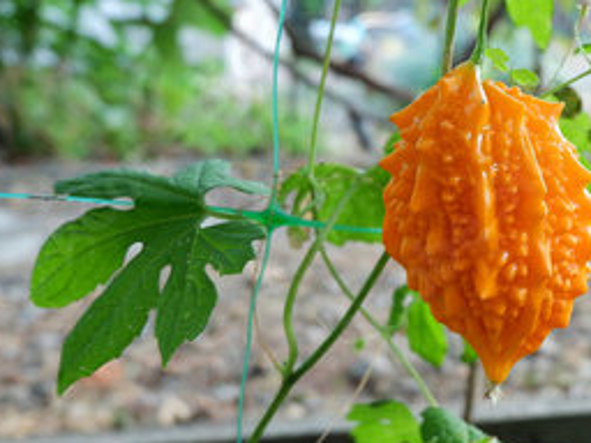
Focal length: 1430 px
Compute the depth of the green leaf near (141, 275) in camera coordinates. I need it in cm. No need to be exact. 47
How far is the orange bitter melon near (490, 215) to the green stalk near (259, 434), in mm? 146
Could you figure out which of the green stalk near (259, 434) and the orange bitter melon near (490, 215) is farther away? green stalk
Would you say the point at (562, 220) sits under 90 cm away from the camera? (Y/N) Y
